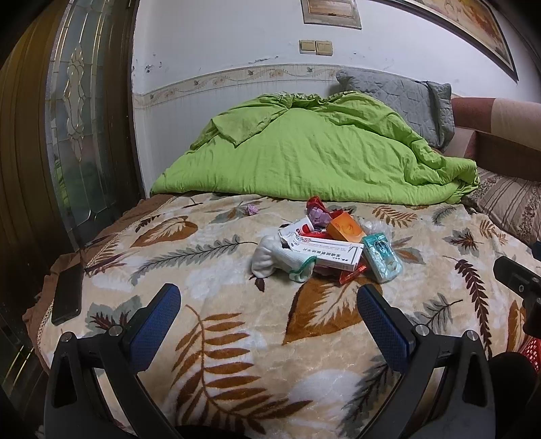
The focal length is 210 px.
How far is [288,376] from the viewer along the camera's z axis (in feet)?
0.54

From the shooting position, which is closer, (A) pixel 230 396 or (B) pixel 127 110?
(A) pixel 230 396

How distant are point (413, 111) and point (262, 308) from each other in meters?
1.09

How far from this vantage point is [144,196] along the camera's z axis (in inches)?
42.17

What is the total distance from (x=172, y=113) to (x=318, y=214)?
1.06 metres

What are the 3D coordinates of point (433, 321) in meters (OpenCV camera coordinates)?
(0.214, 0.125, 0.185)

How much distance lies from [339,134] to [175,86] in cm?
91.9

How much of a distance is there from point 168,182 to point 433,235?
33.05 inches

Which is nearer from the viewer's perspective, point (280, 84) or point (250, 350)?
point (250, 350)

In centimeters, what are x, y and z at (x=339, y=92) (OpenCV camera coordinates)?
(33.0, -62.0, 78.9)

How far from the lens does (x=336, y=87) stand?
849mm

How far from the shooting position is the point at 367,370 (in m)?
0.16

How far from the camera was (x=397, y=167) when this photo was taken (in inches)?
26.31

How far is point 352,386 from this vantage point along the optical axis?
0.470ft

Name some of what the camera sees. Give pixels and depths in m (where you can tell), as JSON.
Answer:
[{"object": "black phone", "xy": [66, 297]}, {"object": "orange box", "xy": [345, 228], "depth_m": 0.330}, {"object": "purple scrap", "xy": [252, 209], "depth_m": 0.535}, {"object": "teal packet", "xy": [382, 258], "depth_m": 0.281}, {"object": "leaf-patterned blanket", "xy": [237, 338], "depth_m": 0.204}, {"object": "long white box", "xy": [328, 255], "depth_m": 0.282}]

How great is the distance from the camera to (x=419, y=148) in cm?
63.9

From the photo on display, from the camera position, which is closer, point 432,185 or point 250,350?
point 250,350

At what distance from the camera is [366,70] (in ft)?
2.46
